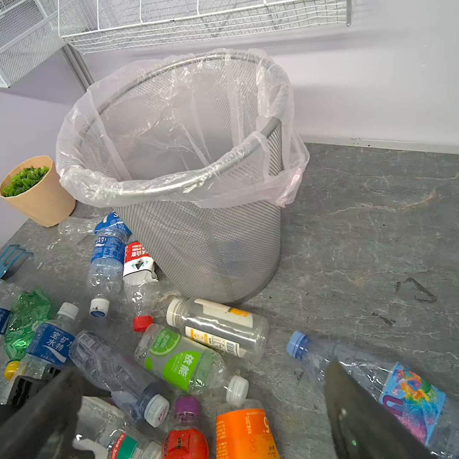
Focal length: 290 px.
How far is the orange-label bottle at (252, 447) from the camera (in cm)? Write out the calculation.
Real size ≈ 6.7 cm
Edges: (217, 447), (276, 447)
Size in the image = 276 - 217 = 59 px
Distance = focal length · real size / size in the image = 290 · 6.7 / 59 = 32.9 cm
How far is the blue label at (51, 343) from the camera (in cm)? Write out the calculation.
Real size ≈ 5.7 cm
Edges: (34, 336), (68, 350)
Size in the image = √((68 - 34)² + (350 - 336)²) = 37 px
Distance = focal length · real size / size in the image = 290 · 5.7 / 37 = 44.7 cm
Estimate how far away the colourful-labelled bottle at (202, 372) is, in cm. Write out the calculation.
Real size ≈ 16.2 cm
Edges: (140, 341), (246, 394)
Size in the image = √((246 - 140)² + (394 - 341)²) = 119 px
Distance = focal length · real size / size in the image = 290 · 16.2 / 119 = 39.5 cm
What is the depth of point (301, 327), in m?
0.425
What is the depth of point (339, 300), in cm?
43.4
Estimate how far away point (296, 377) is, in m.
0.389
